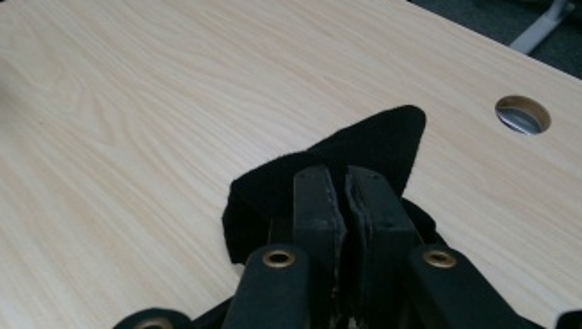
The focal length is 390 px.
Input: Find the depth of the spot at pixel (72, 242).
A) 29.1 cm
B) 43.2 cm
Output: A
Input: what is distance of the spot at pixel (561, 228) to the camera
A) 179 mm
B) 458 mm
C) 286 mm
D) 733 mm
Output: C
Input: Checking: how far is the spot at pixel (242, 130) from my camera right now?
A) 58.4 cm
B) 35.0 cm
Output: B
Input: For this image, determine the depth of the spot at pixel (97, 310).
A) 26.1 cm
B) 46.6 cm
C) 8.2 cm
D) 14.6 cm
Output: A
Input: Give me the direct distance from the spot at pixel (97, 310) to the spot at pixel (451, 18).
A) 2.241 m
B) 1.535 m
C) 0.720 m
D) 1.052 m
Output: B
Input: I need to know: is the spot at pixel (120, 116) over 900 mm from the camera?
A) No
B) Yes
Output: A
